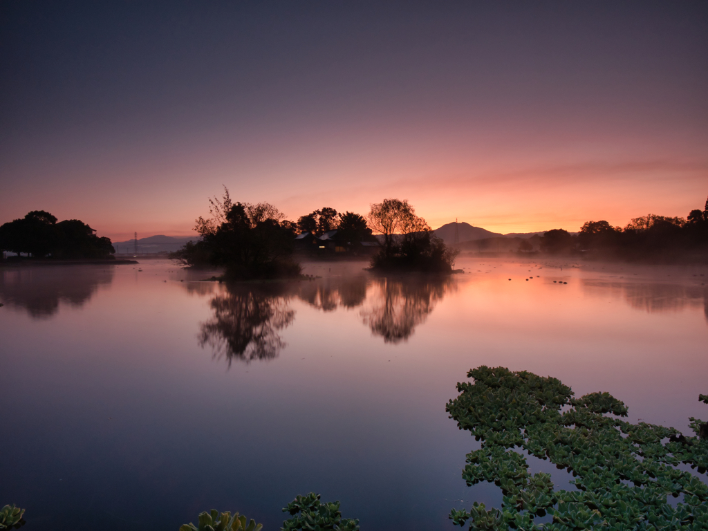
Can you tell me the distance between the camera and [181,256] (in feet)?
152

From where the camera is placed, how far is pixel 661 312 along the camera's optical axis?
1440 centimetres

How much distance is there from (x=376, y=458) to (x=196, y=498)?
2.04 m

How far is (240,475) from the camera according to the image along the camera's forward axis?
4.04m

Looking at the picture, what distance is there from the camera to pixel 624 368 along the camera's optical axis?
7.76 metres

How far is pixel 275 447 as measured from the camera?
462 cm

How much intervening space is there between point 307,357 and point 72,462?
4872 mm

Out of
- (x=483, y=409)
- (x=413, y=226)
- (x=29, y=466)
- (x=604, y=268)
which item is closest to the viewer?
(x=29, y=466)

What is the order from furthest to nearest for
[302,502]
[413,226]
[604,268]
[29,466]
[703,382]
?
1. [604,268]
2. [413,226]
3. [703,382]
4. [29,466]
5. [302,502]

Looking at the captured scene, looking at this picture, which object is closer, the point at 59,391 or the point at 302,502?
the point at 302,502

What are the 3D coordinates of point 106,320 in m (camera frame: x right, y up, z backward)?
(-9.32, -2.07, -13.34)

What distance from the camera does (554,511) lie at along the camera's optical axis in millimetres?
3334

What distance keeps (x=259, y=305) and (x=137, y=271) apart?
1410 inches

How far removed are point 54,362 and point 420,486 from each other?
350 inches

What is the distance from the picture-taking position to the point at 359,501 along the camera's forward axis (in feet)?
12.0

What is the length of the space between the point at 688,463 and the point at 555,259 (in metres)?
84.8

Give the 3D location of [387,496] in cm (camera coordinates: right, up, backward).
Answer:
(36, -244, -375)

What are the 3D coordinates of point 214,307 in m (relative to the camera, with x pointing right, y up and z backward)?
(-6.30, -1.89, -15.99)

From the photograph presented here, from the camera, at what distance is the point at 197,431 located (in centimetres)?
501

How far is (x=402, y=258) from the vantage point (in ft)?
119

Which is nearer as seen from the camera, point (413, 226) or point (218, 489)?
point (218, 489)

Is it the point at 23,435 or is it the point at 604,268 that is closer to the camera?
the point at 23,435

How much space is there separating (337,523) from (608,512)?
8.30 ft
